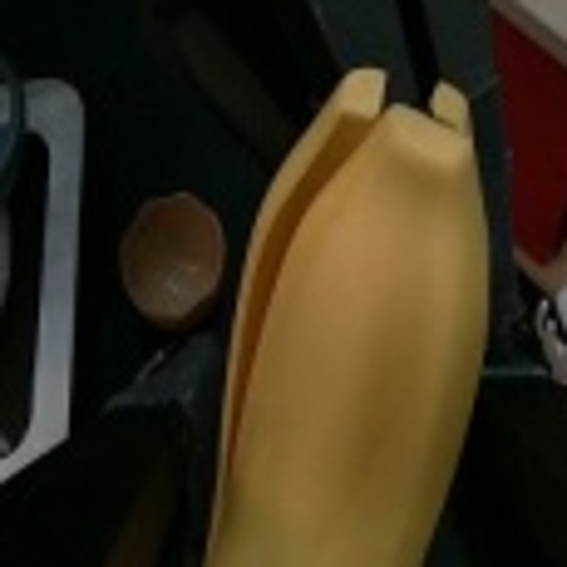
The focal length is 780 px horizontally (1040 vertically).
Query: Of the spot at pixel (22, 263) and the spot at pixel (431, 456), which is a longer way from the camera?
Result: the spot at pixel (22, 263)
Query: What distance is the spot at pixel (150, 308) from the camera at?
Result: 0.307 m
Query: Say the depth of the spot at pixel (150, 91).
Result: 0.368 m
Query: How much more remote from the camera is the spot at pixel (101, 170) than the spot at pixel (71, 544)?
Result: 0.274 m
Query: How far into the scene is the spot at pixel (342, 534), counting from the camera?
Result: 0.088 m
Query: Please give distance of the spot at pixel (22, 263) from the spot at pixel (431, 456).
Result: 0.252 m
